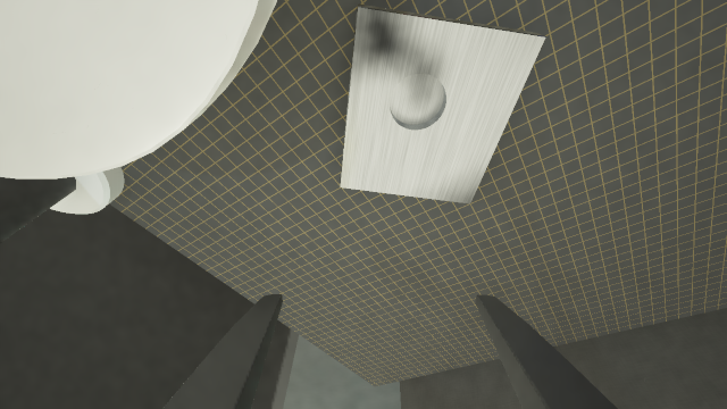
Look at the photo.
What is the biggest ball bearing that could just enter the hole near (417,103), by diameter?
0.036 m
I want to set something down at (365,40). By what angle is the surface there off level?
0°
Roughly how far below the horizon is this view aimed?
52°
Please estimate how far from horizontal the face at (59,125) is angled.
74°
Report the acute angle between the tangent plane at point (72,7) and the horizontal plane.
31°
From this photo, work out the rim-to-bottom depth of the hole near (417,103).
0.008 m
